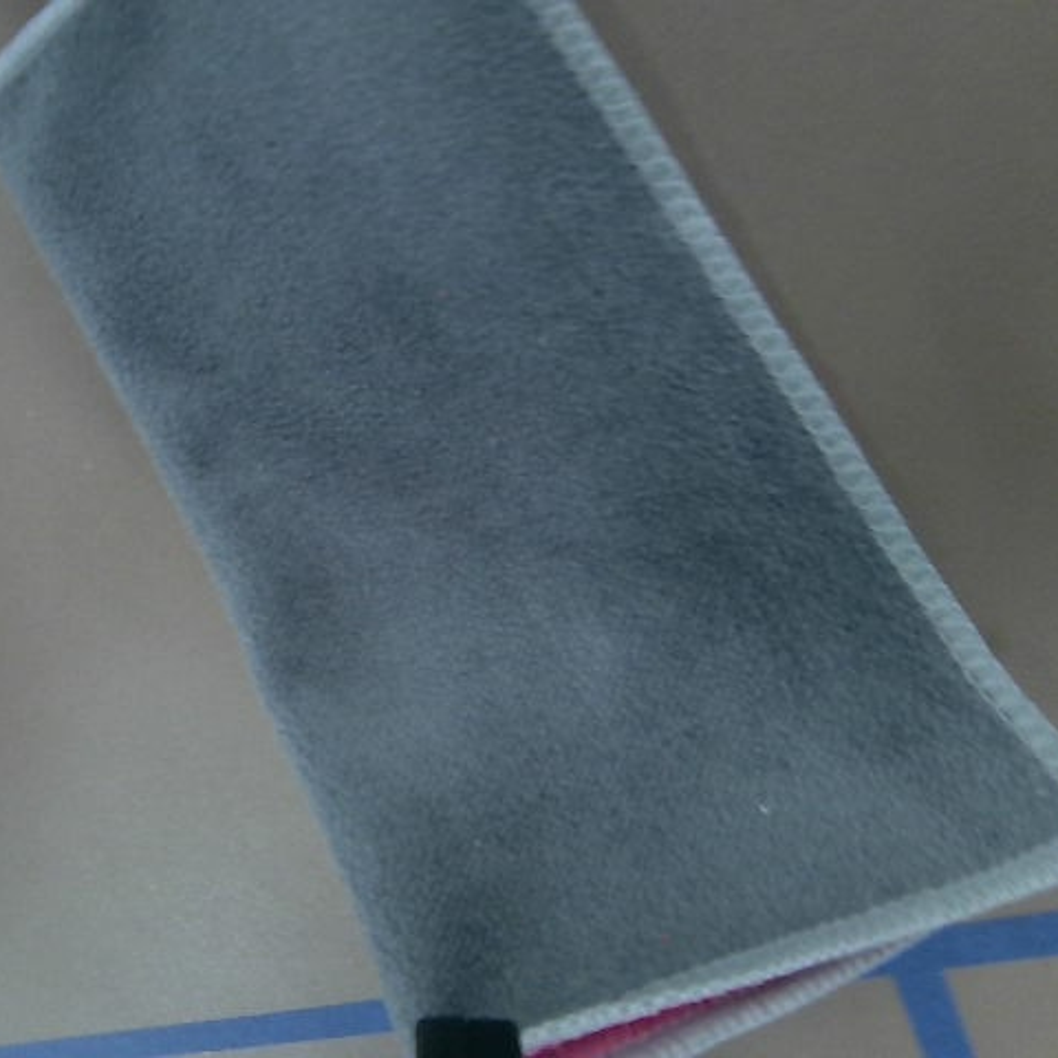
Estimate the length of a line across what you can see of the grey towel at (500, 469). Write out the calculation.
Real size ≈ 13.8 cm
Edge pixels: (225, 598), (786, 336)
Apparent size = √((786 − 225)² + (598 − 336)²) = 619 px
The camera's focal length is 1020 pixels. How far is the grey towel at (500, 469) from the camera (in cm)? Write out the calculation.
Depth = focal length × real size / apparent size = 1020 × 13.8 / 619 = 22.7 cm
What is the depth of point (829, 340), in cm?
18.3
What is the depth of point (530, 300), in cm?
20.4
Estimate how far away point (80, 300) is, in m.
0.245
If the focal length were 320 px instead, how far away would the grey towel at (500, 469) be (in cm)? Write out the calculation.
Depth = focal length × real size / apparent size = 320 × 13.8 / 619 = 7.1 cm
